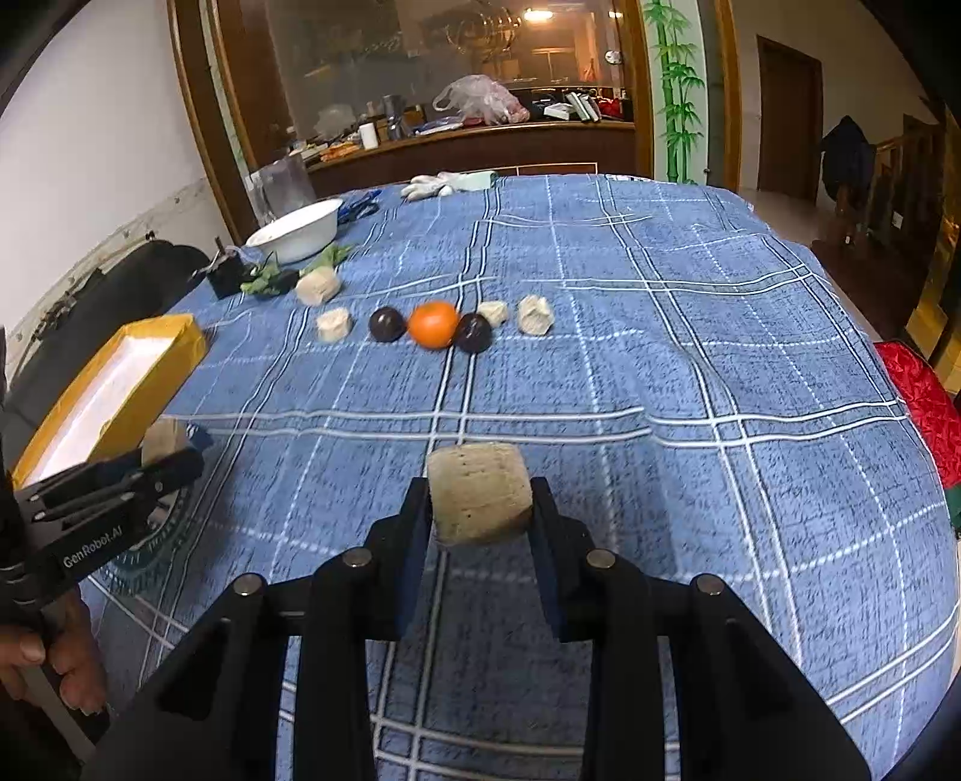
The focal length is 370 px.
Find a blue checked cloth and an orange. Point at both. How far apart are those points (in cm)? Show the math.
Blue checked cloth: at (702, 405), depth ≈ 17.7 cm
Orange: at (432, 324), depth ≈ 23.8 cm
Offset across the image ≈ 16.2 cm
Depth offset = 23.8 - 17.7 = 6.1 cm
Straight-line distance = √(offset across the image² + depth offset²) = √(16.2² + 6.1²) = 17.3 cm
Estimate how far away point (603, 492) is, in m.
0.156
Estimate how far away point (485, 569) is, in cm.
13.9
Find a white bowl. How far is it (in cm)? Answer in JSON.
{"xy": [308, 229], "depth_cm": 40.9}
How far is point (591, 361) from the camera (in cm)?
21.6
